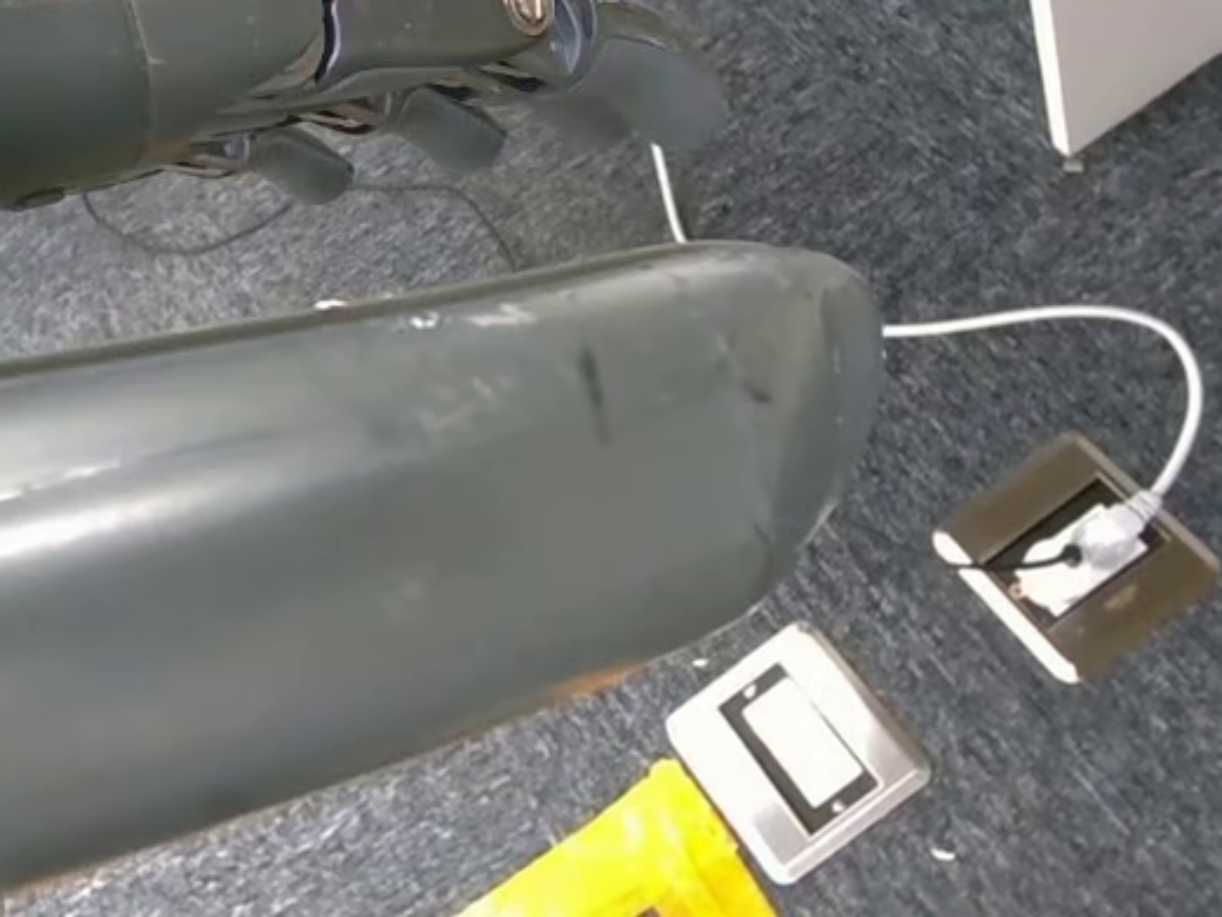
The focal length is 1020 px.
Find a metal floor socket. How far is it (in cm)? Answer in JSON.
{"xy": [802, 760], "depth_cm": 63.1}
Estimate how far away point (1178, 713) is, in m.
0.577
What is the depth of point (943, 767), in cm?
60.3
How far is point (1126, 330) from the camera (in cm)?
67.3
